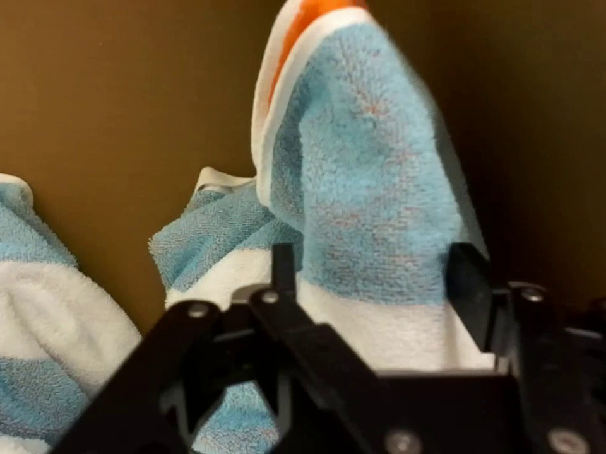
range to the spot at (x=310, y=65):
15 cm
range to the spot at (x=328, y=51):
15 cm
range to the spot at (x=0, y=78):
32 cm
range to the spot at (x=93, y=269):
33 cm
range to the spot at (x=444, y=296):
16 cm
